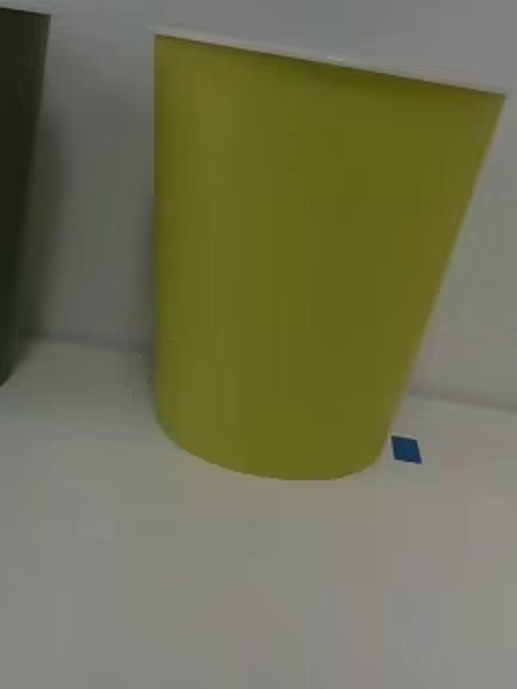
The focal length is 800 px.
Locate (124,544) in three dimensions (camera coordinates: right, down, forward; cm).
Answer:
(-6.7, 10.0, 38.8)

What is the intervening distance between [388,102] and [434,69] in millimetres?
200

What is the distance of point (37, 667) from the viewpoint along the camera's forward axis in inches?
11.80

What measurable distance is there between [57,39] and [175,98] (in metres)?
0.185

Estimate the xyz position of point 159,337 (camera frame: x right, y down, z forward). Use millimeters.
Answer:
(-62, -3, 503)

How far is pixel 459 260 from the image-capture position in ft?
1.993

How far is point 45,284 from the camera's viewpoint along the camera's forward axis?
0.626 meters

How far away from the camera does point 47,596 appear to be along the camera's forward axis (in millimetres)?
341

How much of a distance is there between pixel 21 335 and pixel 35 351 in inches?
1.34

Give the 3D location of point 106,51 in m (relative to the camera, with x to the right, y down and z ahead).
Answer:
(-0.101, -0.193, 0.564)

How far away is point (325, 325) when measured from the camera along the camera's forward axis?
43.4cm

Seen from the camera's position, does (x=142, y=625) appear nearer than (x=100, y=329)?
Yes

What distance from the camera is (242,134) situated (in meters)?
0.399

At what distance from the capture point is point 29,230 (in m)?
0.611

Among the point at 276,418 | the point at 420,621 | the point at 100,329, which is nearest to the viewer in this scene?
the point at 420,621

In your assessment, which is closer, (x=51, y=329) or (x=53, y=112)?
(x=53, y=112)

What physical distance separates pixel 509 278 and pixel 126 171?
0.966 ft

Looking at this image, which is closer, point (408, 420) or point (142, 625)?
point (142, 625)

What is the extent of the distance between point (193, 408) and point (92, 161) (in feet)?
0.709

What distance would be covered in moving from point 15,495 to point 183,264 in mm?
155

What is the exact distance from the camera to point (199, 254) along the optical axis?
1.444 feet

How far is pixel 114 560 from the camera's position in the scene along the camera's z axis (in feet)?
1.227

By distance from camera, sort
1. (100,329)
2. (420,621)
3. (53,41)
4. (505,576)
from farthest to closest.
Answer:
(100,329)
(53,41)
(505,576)
(420,621)
